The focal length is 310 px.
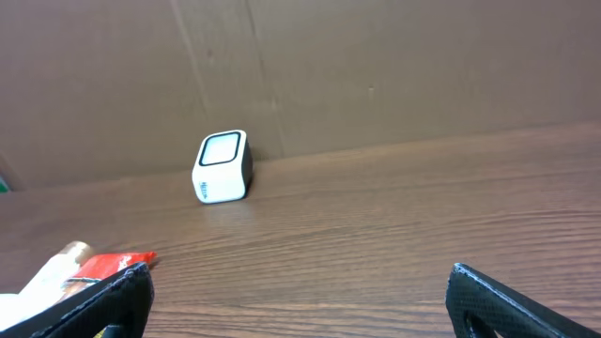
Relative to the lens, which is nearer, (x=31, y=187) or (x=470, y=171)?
(x=470, y=171)

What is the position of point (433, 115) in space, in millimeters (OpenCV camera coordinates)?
(257, -99, 577)

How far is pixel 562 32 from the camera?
1.588 feet

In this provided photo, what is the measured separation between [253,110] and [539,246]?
0.509 m

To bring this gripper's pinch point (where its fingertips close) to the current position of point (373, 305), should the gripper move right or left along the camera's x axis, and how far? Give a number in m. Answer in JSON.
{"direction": "right", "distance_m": 0.073}

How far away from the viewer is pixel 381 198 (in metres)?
0.450

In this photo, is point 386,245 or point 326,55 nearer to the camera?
point 386,245

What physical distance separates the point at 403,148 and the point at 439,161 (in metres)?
0.084

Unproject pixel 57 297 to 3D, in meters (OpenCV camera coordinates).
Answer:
(-0.274, 0.147, 0.344)

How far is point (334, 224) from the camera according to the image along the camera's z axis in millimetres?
416

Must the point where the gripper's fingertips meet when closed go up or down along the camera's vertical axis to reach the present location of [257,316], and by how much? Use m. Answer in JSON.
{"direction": "down", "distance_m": 0.116}

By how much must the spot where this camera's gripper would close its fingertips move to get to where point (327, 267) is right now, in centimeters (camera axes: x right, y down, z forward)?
(3.4, 7.9, 25.4)

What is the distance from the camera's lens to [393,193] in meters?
0.455

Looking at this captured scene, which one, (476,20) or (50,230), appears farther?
(50,230)

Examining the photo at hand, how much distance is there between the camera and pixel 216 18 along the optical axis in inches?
22.03

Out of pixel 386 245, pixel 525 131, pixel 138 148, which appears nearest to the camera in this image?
pixel 386 245

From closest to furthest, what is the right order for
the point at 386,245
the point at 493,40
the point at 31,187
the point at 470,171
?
the point at 386,245 → the point at 470,171 → the point at 493,40 → the point at 31,187

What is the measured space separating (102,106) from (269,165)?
0.408 meters

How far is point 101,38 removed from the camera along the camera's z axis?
0.613 meters

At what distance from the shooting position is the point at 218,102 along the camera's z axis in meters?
0.635

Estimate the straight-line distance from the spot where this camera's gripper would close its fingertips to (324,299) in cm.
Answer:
23.8

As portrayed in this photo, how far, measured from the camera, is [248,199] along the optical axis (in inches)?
20.70

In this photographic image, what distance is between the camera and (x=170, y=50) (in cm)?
60.0

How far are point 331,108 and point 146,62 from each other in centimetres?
39.0

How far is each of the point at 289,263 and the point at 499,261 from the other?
224 mm

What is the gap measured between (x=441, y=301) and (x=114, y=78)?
71.7 centimetres

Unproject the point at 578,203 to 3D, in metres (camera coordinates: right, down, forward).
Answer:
(0.335, 0.042, 0.360)
